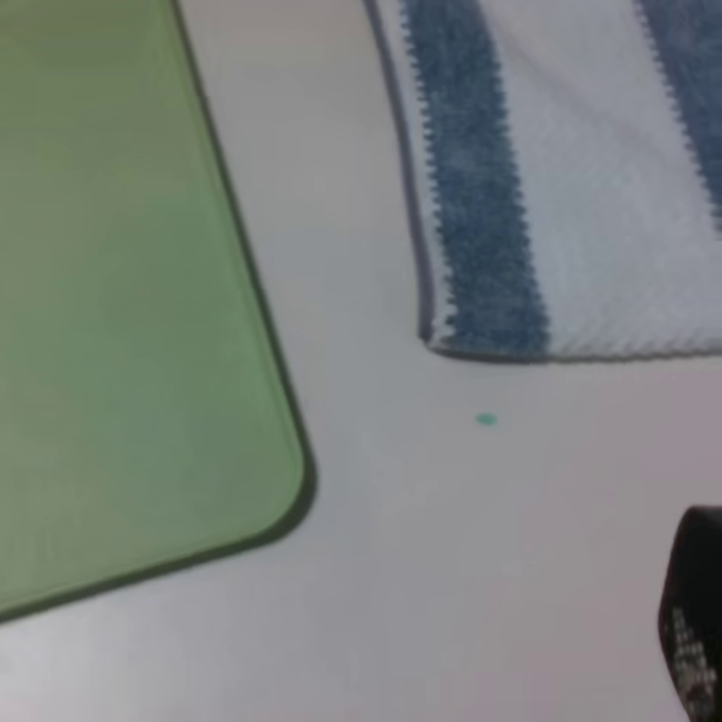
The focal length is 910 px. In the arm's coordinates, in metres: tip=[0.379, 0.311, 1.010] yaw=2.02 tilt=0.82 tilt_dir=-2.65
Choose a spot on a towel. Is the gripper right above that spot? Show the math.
Towel: at (560, 121)
Spot straight below the gripper: (287, 715)
Error right in the image ~ 0.153 m
Error up in the image ~ 0.292 m
Image right, in the arm's axes = (cos(yaw), sin(yaw)) = (cos(2.02), sin(2.02)) = (-0.434, 0.901)
Image up, in the arm's axes = (-sin(yaw), cos(yaw)) = (-0.901, -0.434)
Move = error right * image right + error up * image up = 0.153 * (-0.434, 0.901) + 0.292 * (-0.901, -0.434) = (-0.329, 0.011) m
New position = tip + move = (0.379, 0.311) + (-0.329, 0.011) = (0.050, 0.322) m
Distance to move = sqrt((-0.329)**2 + 0.011**2) = 0.329 m
Lined up (within 0.02 m)? 0.329 >= 0.02, so no
